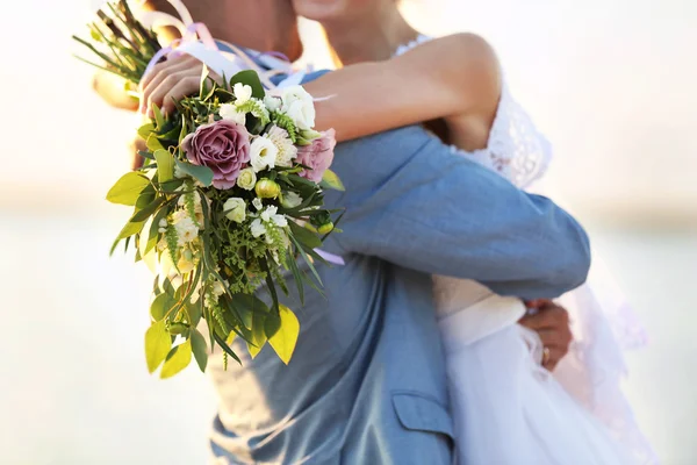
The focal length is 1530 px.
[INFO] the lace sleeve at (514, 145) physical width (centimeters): 13.6
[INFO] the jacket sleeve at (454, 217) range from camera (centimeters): 185.1
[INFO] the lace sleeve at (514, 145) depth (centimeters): 199.1
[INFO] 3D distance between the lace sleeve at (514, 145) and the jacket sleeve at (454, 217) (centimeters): 19.0
